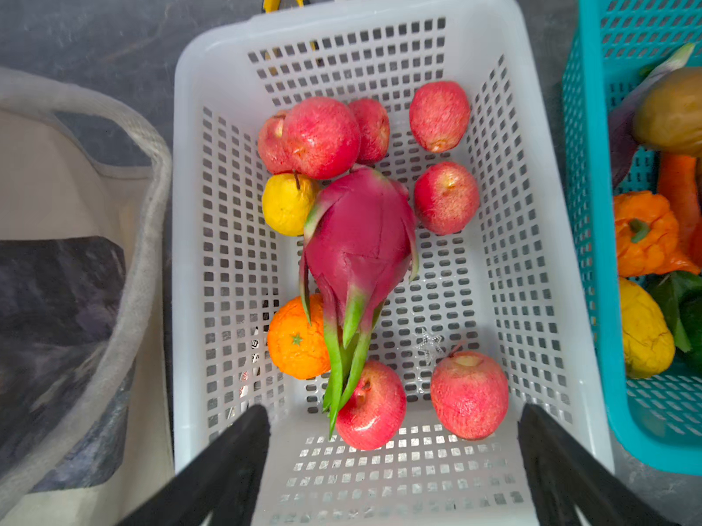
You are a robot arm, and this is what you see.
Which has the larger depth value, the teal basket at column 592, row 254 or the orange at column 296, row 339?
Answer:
Looks like the orange.
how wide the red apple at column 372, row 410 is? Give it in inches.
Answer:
About 1.7in, judging by the image.
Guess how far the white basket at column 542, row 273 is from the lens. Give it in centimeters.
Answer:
The camera is 20.3cm from the white basket at column 542, row 273.
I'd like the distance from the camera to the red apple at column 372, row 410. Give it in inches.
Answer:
Its depth is about 8.5in.
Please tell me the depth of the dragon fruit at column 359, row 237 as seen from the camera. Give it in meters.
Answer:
Maybe 0.210m.
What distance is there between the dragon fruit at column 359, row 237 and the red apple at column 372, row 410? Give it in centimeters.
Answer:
roughly 11.9cm
